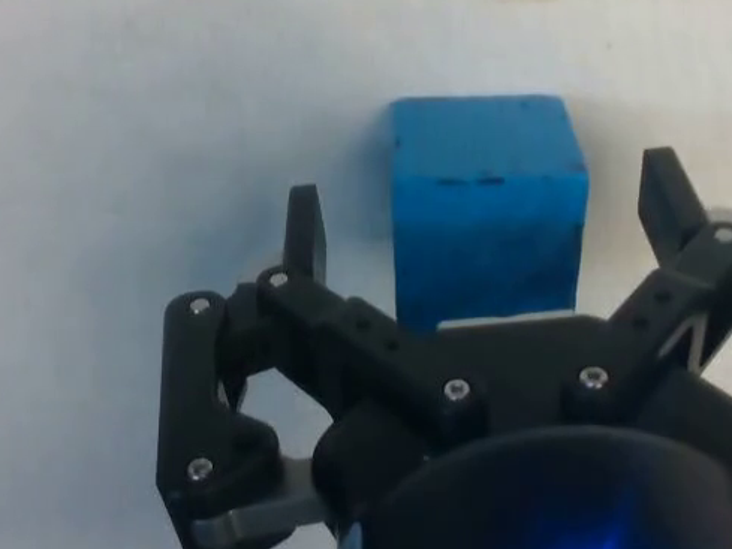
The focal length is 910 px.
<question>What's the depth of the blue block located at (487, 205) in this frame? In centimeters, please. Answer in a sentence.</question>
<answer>The depth is 22 centimeters.</answer>
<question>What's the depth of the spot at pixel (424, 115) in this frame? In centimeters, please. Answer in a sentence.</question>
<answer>The depth is 25 centimeters.</answer>
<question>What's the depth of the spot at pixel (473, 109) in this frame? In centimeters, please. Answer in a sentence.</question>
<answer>The depth is 26 centimeters.</answer>
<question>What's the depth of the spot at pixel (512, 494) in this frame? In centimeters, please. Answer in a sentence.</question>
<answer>The depth is 11 centimeters.</answer>
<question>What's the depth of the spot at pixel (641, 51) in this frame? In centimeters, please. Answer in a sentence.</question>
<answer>The depth is 26 centimeters.</answer>
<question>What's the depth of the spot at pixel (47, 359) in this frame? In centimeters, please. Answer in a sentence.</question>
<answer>The depth is 33 centimeters.</answer>
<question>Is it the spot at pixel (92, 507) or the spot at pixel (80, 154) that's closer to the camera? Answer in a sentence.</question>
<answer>It looks like the spot at pixel (80, 154) is nearer.</answer>
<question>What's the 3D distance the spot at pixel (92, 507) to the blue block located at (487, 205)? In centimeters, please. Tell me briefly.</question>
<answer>About 24 centimeters apart.</answer>
